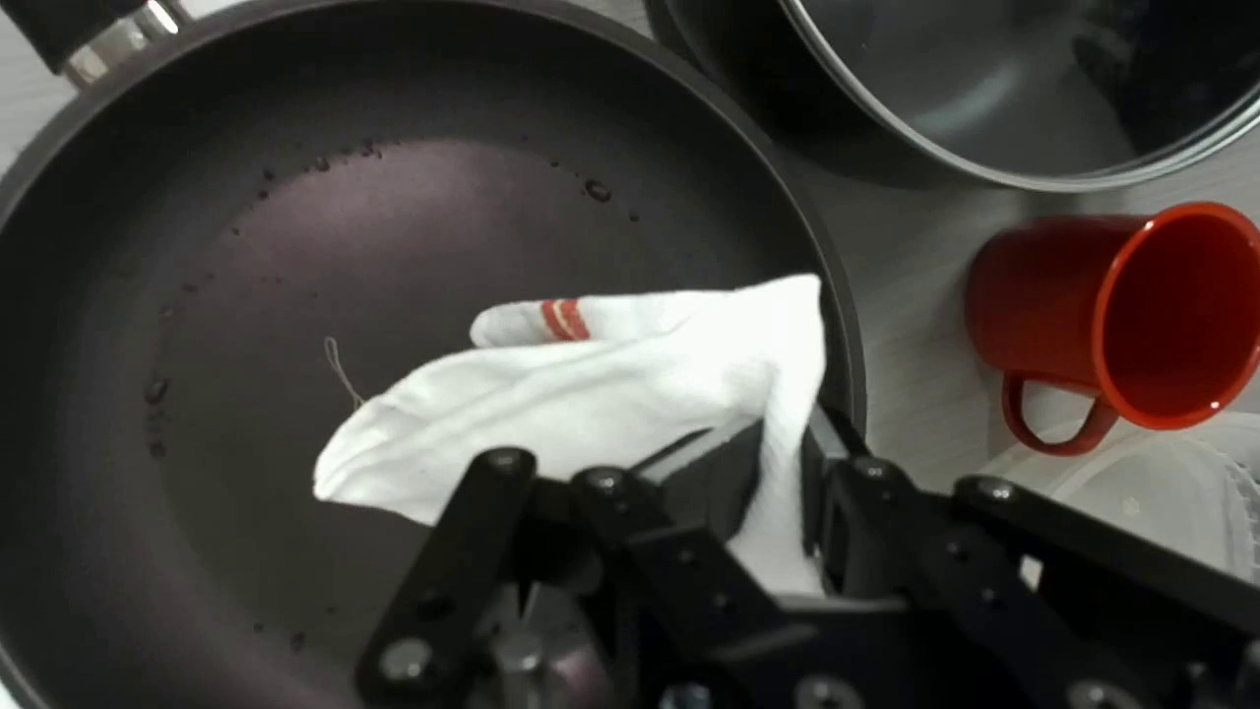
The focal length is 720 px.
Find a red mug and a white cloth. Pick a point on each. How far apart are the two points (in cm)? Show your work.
Red mug: at (1113, 277), depth ≈ 26.4 cm
White cloth: at (593, 377), depth ≈ 17.7 cm
Offset across the image ≈ 18.9 cm
Depth offset = 26.4 − 17.7 = 8.7 cm
Total distance = √(offset across the image² + depth offset²) = √(18.9² + 8.7²) = 20.8 cm
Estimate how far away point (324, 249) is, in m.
0.279
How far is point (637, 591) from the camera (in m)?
0.096
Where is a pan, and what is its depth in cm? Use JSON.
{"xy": [343, 170], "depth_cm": 27.4}
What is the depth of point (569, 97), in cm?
25.7
